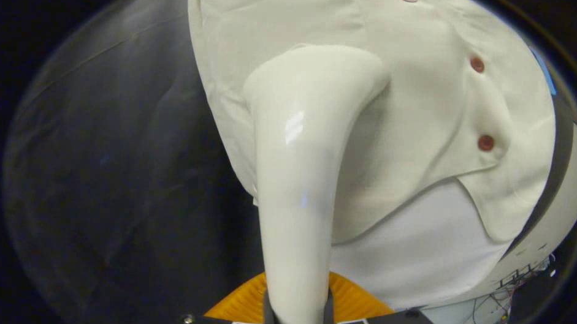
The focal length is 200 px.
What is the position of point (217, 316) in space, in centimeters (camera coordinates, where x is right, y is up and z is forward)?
(-3.7, -8.1, 6.3)

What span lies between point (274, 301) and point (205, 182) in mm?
271

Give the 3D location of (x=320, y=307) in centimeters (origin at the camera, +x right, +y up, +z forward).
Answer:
(1.6, -8.5, 7.6)

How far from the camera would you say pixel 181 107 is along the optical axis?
11.87 inches

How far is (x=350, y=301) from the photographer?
7.7cm

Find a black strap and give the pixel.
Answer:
[557,165]

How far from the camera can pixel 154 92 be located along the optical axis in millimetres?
268

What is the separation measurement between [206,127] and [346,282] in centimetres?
32.8

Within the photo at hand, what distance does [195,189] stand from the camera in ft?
0.997

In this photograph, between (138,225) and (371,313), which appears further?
(138,225)

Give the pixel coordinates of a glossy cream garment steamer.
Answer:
(302,165)

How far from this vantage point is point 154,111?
0.902 feet

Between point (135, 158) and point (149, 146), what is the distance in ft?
0.111

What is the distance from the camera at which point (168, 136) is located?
0.967ft

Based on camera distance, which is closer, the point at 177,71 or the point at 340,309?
the point at 340,309

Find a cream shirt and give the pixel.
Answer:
(425, 86)

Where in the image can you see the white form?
(425, 251)

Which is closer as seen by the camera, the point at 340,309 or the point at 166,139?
the point at 340,309

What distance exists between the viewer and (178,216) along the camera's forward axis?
0.281 metres

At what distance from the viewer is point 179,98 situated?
0.297m

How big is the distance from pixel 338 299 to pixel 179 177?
1.011ft
